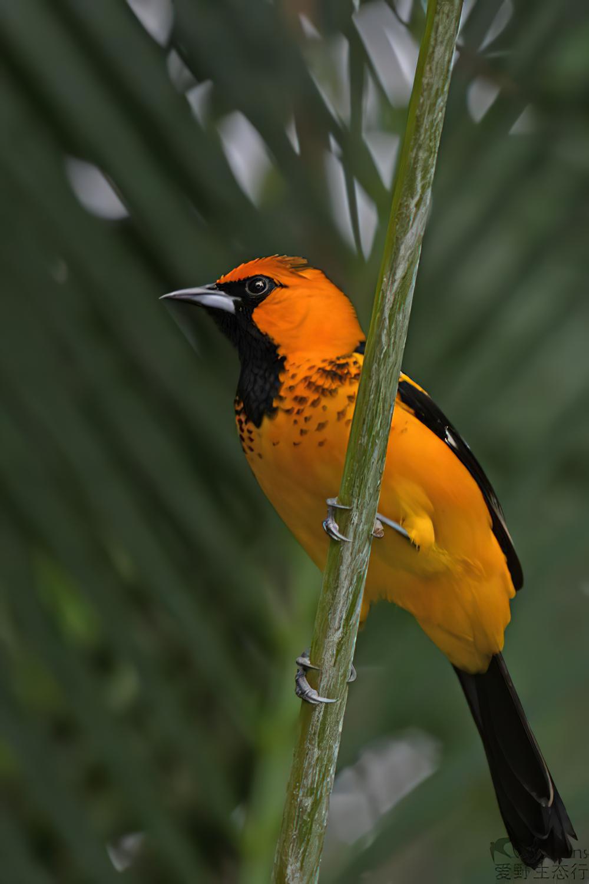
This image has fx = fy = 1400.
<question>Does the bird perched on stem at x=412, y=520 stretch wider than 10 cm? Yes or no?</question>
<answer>no</answer>
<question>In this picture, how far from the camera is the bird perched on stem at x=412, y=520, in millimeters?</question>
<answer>412</answer>
